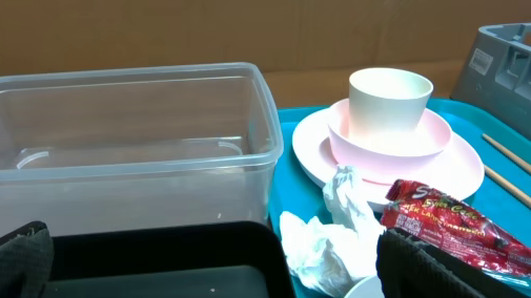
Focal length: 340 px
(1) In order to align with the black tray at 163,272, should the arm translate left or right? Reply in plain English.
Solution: In this image, the black tray at 163,272 sits on the gripper's left.
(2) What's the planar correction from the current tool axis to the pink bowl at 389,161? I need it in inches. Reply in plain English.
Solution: To center the pink bowl at 389,161 on the tool axis, the gripper moves 6.2 inches right and 3.8 inches down.
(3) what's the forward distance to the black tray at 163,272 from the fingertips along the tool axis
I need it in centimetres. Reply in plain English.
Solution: Only counting the approach direction, the black tray at 163,272 is forward of the fingertip plane by 12.0 centimetres.
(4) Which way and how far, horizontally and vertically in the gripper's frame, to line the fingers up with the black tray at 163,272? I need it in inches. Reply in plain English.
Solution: The in-plane displacement from the gripper axis to the black tray at 163,272 amounts to 1.7 inches left and 6.1 inches down.
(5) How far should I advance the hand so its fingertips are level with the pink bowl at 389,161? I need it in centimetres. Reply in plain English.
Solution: Along the gripper's pointing direction, the pink bowl at 389,161 lies ahead of the fingertips by 19.2 centimetres.
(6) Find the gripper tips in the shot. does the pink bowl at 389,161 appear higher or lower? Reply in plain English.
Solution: The pink bowl at 389,161 is higher in the shot.
